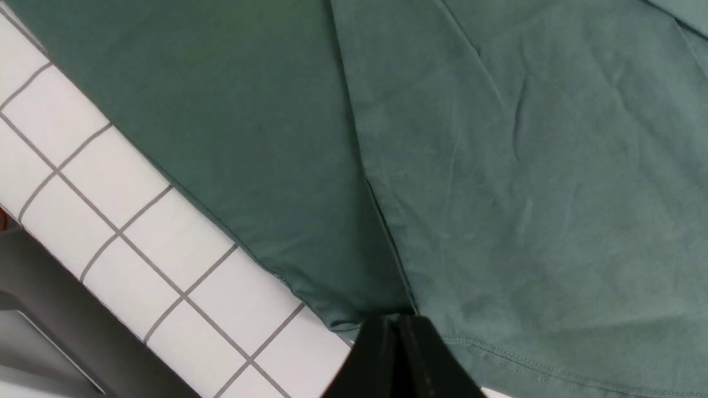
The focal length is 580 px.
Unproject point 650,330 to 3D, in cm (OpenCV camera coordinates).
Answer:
(15.4, 6.8, 29.6)

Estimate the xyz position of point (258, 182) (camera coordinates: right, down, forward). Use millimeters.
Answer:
(-52, -9, 318)

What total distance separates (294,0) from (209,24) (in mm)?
50

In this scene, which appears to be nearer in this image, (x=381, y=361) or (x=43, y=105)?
(x=381, y=361)

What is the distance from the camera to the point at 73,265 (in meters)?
0.324

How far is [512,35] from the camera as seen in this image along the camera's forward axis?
0.316 meters

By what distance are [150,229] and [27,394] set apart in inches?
8.57

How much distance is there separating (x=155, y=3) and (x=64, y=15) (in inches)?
2.05

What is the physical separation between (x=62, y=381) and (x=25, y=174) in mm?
244

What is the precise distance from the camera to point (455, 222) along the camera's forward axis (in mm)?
307

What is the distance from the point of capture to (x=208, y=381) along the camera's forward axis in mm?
313

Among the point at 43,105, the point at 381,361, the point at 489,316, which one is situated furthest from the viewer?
the point at 43,105

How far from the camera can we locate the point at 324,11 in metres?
0.330

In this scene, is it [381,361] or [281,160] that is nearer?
[381,361]

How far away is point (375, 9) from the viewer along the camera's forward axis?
324 millimetres

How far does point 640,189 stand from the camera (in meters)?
0.303

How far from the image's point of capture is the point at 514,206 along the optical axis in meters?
0.306

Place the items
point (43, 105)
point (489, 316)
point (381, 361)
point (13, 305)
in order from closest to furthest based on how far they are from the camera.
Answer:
point (381, 361) → point (489, 316) → point (43, 105) → point (13, 305)

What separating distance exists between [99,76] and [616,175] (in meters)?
0.288

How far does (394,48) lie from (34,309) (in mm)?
421

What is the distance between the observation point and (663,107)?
306mm

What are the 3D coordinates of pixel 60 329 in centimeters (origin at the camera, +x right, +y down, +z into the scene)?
(-26.5, 11.8, 53.6)

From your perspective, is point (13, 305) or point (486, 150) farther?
point (13, 305)
